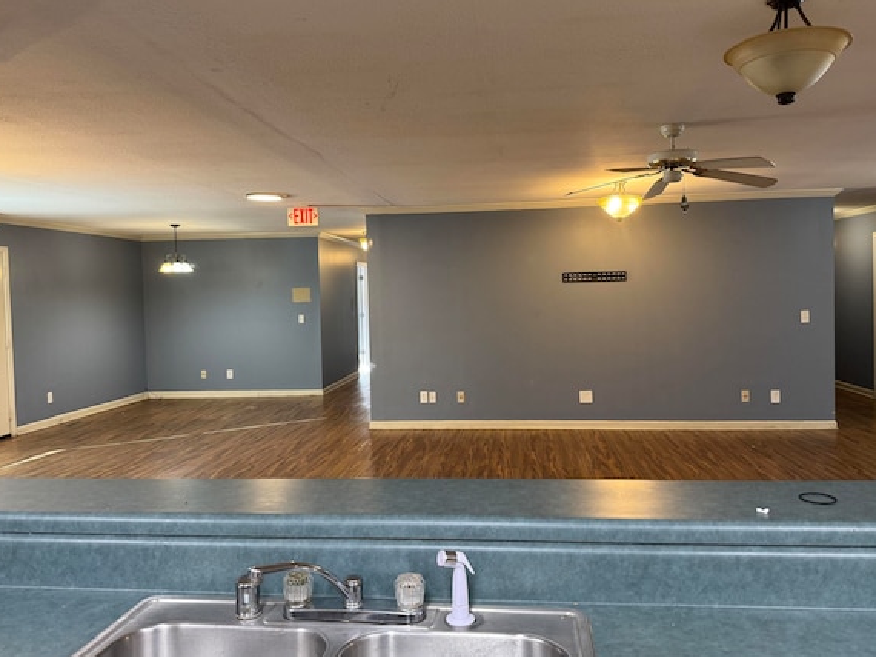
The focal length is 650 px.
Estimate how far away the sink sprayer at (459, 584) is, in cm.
121.0
